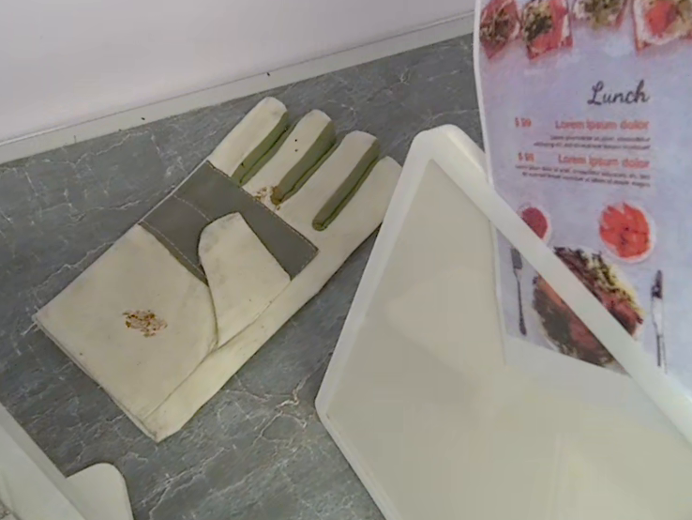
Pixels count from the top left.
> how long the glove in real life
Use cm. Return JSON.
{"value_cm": 25.4}
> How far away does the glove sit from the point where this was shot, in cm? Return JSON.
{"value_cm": 44.7}
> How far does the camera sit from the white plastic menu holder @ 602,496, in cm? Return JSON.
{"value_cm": 23.3}
